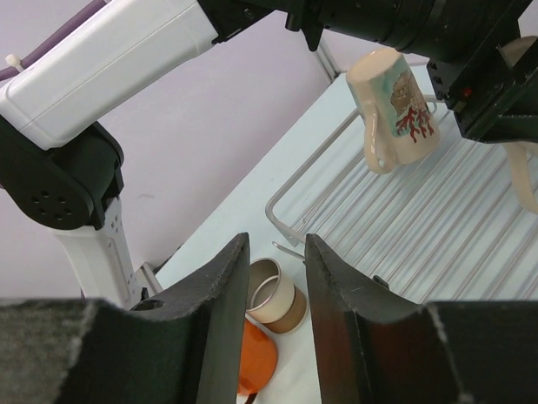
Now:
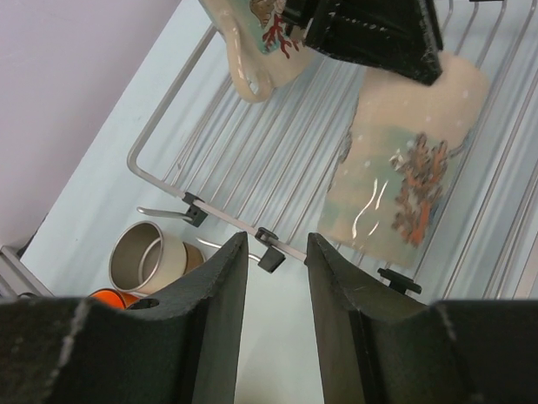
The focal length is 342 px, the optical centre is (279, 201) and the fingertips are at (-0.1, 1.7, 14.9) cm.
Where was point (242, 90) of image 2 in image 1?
[371, 162]
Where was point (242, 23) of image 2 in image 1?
[381, 111]
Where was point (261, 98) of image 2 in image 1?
[386, 171]
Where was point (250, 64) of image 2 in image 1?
[382, 143]
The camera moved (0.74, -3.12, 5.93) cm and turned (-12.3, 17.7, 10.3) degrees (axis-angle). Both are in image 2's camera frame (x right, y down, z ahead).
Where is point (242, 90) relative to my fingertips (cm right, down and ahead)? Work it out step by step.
In image 1: (371, 162)
Lens distortion: small, but the point shifts too little to triangulate reliably
Estimated depth ≈ 35.6 cm
Right of the camera = (x − centre x) × depth ÷ focal length = (242 − 279) × 35.6 ÷ 342 = -3.9 cm
Down from the camera = (y − centre y) × depth ÷ focal length = (90 − 201) × 35.6 ÷ 342 = -11.6 cm
From the fingertips = (right, down, depth) − fingertips = (-3.9, -11.6, 35.6) − (-0.1, 1.7, 14.9) = (-3.8, -13.3, 20.7) cm
Between the fingers? no
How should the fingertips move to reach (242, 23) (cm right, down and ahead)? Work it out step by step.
In image 1: (381, 111)
Lens distortion: small, but the point shifts too little to triangulate reliably
Estimated depth ≈ 33.1 cm
Right of the camera ≈ -3.7 cm
Down from the camera ≈ -17.4 cm
From the fingertips = (right, down, depth) − fingertips = (-3.7, -17.4, 33.1) − (-0.1, 1.7, 14.9) = (-3.6, -19.1, 18.2) cm
Between the fingers? no
